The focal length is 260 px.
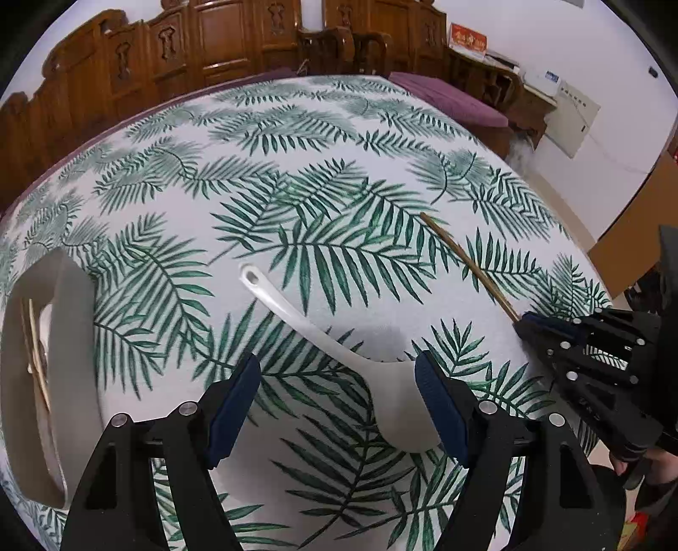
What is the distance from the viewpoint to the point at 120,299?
16.4 cm

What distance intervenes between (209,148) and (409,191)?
0.852 ft

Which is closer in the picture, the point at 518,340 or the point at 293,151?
the point at 518,340

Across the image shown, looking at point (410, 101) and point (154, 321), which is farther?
point (410, 101)

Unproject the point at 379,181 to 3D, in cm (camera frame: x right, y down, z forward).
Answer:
(4.3, -11.1, 25.1)

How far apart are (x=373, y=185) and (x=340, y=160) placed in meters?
0.054

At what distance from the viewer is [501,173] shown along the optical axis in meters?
0.299

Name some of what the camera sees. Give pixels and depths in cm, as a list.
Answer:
- leaf cloth [321,178]: 24.5 cm

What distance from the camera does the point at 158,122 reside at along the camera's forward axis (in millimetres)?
346

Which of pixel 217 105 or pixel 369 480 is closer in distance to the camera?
pixel 369 480

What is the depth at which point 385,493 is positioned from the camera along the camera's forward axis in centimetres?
11.6

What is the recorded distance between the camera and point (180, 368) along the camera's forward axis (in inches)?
5.67

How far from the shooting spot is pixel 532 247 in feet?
0.743

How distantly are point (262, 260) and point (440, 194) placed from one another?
0.634 ft

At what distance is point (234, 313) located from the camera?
16.8 centimetres

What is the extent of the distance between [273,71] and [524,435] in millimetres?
1281

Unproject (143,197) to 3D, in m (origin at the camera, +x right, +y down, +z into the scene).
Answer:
(-0.224, -0.105, 0.224)

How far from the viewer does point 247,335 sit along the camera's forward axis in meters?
0.161
